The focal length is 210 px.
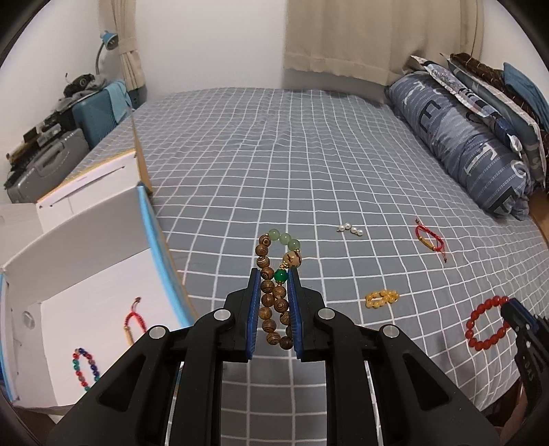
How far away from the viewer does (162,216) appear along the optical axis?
0.369m

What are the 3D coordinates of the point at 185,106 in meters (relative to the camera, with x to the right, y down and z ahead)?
(-0.420, -0.568, 0.837)

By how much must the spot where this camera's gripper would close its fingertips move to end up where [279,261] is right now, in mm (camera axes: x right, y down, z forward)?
(9, 20, 182)

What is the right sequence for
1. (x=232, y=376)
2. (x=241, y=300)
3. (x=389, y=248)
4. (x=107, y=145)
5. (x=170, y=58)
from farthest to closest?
(x=170, y=58) > (x=107, y=145) > (x=389, y=248) > (x=232, y=376) > (x=241, y=300)

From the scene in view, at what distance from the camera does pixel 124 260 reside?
0.287m

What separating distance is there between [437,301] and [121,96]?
1.460m

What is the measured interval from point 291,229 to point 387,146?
23.13 inches

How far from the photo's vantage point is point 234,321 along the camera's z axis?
0.073 metres

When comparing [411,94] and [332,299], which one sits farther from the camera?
[411,94]

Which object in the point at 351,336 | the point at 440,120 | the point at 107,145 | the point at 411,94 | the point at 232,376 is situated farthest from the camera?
the point at 411,94

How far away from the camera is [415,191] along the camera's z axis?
0.474m

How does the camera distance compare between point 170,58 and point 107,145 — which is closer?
point 107,145

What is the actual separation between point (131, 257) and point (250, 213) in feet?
0.751

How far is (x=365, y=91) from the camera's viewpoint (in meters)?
0.932

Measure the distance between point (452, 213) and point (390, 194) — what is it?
196 mm

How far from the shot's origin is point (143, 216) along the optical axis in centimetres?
20.2

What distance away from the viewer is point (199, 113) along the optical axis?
0.794 m

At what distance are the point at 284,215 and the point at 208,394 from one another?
1.157ft

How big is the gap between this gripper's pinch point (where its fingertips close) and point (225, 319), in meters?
0.061

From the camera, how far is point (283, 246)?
1.089ft

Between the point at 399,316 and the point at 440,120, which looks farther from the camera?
the point at 440,120

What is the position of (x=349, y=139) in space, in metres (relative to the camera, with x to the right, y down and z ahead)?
(0.276, -0.310, 0.681)

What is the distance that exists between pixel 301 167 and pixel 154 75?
44.31 inches

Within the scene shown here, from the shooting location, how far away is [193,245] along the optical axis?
0.325 m

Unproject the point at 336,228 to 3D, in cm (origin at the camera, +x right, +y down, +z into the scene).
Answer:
(11.3, 0.6, 36.5)

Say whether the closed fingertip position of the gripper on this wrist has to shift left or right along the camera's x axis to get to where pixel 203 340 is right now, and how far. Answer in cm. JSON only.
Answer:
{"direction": "left", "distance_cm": 2.3}

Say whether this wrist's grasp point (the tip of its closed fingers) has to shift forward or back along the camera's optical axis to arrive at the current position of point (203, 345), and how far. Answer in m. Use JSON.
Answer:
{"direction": "back", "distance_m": 0.072}
